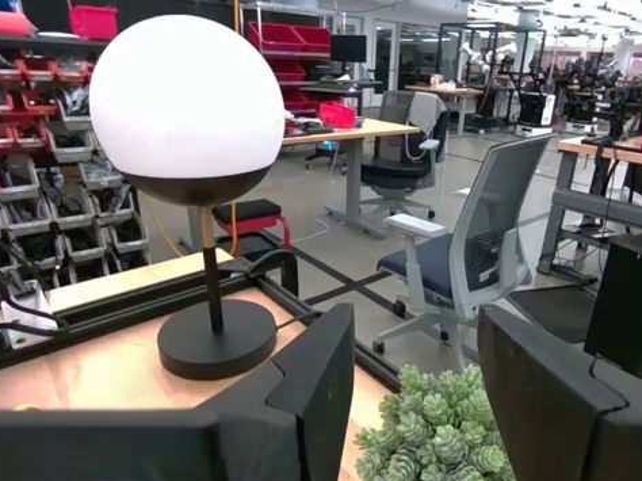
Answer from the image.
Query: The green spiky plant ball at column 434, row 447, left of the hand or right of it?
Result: right
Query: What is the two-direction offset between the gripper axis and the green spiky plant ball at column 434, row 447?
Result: It's 3.2 cm to the right and 17.6 cm down.
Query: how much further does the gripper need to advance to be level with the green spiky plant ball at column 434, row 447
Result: About 13.3 cm along the axis.
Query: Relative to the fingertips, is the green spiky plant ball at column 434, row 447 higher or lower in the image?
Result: In the image, the green spiky plant ball at column 434, row 447 appears lower than the fingertips.
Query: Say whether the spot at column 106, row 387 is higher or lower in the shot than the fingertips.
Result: The spot at column 106, row 387 is lower in the shot.
